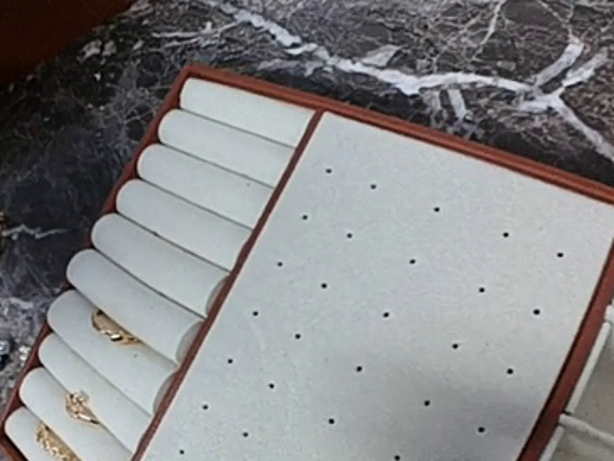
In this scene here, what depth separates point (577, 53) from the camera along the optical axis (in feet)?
0.531

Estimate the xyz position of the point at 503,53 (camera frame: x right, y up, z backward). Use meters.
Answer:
(0.064, 0.056, -0.173)

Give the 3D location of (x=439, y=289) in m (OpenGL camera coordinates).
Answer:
(0.032, -0.014, -0.135)

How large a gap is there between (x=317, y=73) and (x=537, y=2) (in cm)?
8.1

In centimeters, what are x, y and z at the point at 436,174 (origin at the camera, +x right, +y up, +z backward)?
(3.3, 1.4, -14.5)

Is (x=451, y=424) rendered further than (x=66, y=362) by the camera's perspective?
No

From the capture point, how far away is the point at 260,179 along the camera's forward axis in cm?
16.9

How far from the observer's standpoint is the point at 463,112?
0.173 meters

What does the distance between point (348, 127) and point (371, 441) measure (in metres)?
0.084

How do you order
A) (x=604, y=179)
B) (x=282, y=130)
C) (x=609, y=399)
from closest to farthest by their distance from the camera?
(x=609, y=399)
(x=604, y=179)
(x=282, y=130)

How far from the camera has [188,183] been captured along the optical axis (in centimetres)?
18.0

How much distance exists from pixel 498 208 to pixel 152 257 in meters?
0.102

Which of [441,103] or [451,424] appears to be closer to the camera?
[451,424]

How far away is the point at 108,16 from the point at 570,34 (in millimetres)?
217

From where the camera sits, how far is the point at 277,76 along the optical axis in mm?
208

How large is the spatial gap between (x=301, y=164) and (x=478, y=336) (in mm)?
69

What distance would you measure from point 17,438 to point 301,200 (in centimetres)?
13.0

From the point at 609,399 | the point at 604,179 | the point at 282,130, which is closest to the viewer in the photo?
the point at 609,399

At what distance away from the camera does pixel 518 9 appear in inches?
6.90

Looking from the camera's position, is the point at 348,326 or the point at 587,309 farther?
the point at 348,326

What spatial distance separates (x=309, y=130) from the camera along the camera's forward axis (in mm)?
166

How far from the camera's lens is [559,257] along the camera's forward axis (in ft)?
0.411

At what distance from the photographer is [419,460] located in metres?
0.123
